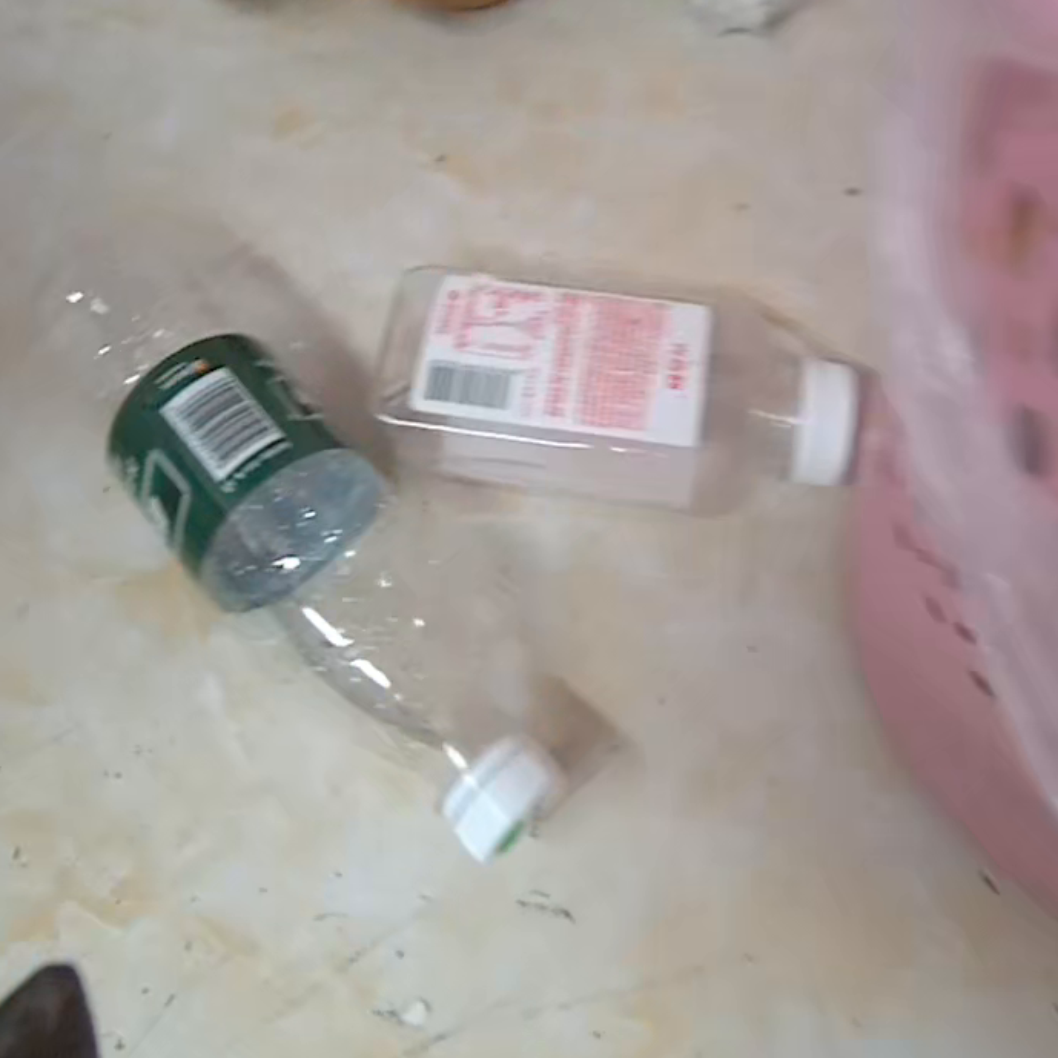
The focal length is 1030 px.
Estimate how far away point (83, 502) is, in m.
0.364
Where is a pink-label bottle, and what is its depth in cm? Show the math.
Position in the image: (579, 387)
Opposite edges: (606, 500), (632, 293)
Apparent size = √((632 - 606)² + (500 - 293)²) = 209 px
Real size ≈ 6.5 cm
Distance from the camera = focal length · real size / apparent size = 1030 · 6.5 / 209 = 32.0 cm
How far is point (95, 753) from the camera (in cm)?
32.3
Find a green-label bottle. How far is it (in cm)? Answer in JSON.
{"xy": [235, 455], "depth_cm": 30.1}
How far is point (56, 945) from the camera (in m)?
0.298
